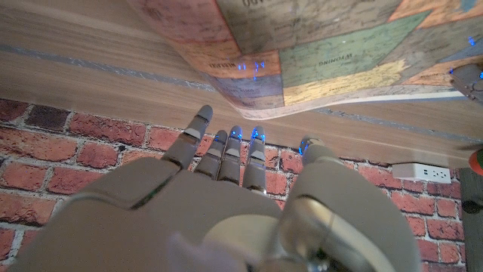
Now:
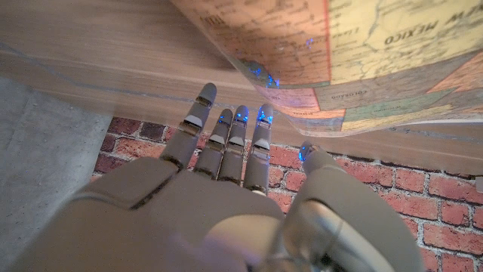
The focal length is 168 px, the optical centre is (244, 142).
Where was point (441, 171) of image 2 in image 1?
[366, 161]
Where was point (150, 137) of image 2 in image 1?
[44, 126]
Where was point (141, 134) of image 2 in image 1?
[28, 121]
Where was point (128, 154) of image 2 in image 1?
[3, 150]
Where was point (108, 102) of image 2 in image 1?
out of view
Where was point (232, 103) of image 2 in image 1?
[140, 70]
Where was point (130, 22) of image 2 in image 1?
out of view
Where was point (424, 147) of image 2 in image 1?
[355, 135]
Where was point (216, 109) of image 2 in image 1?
[125, 82]
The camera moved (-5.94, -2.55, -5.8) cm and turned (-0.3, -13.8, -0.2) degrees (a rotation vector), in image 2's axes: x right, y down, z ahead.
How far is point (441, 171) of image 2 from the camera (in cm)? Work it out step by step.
In image 1: (366, 161)
Lens distortion: small
Corrected for the turn = (366, 161) rotated by (0.3, 13.8, 0.2) degrees = (442, 165)
Parallax in y = 165 − 171 = -6 px, too small to triangulate
Estimated depth ≈ 53.2 cm
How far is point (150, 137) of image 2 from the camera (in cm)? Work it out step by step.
In image 1: (44, 126)
Lens distortion: small
Corrected for the turn = (44, 126) rotated by (0.3, 13.8, 0.2) degrees = (121, 128)
Parallax in x = 121 − 150 = -29 px
Pixels from centre = 121 − 244 = -123 px
Depth = (focal length × move right − pixels from centre × move ahead) ÷ parallax = (168 × (-5.94) − (-123) × (-5.8)) ÷ (-29) = (-997.92 − 713.4) ÷ (-29) = -1711.32 ÷ (-29) = 59.0 cm
